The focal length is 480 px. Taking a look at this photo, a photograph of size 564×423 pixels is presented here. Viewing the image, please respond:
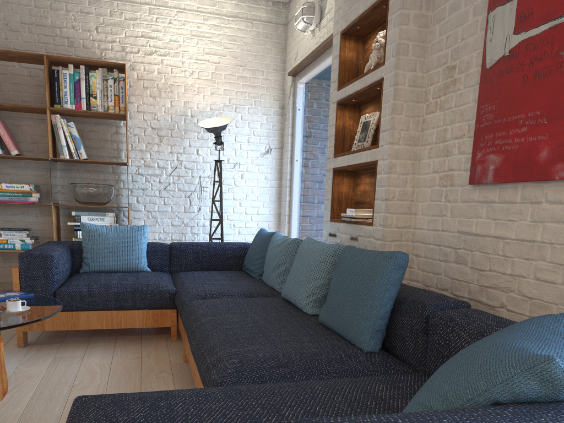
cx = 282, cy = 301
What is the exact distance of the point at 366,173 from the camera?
128 inches

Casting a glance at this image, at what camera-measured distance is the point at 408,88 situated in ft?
8.38

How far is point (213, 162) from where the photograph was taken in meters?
5.03

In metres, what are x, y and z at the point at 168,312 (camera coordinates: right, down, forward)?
(-0.81, 0.08, 3.41)

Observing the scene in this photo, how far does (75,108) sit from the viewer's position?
4.29 metres

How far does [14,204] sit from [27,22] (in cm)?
164

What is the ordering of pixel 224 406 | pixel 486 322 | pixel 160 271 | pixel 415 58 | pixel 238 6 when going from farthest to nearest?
pixel 238 6, pixel 160 271, pixel 415 58, pixel 486 322, pixel 224 406

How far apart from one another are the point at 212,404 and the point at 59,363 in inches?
75.9

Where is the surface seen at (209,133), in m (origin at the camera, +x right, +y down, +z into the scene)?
(-0.75, -1.73, 4.96)

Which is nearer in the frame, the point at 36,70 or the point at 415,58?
the point at 415,58

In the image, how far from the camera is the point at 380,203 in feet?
8.89

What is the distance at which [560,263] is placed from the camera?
175 centimetres

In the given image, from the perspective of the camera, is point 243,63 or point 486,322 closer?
point 486,322

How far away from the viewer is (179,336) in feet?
11.9

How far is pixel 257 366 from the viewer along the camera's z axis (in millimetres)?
1744

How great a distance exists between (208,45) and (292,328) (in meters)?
3.79

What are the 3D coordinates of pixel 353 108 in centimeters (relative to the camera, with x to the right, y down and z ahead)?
(50, -133, 332)

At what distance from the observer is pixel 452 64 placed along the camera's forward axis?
2342mm

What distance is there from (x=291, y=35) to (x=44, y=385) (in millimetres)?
4093

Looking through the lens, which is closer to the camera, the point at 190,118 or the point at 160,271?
the point at 160,271

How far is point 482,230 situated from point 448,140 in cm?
54

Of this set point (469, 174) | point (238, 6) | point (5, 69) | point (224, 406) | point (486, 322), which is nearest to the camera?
point (224, 406)

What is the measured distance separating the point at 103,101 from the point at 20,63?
33.8 inches
